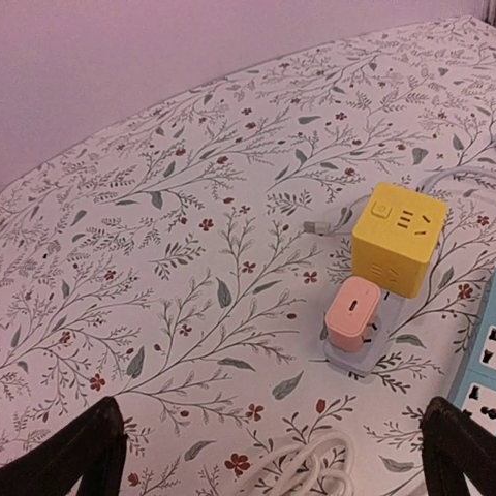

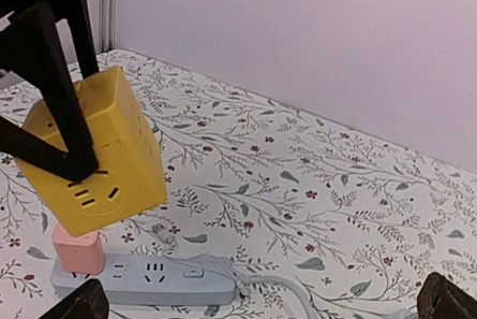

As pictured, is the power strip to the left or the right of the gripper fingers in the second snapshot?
Left.
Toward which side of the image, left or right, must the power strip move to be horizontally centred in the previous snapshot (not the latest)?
Left.
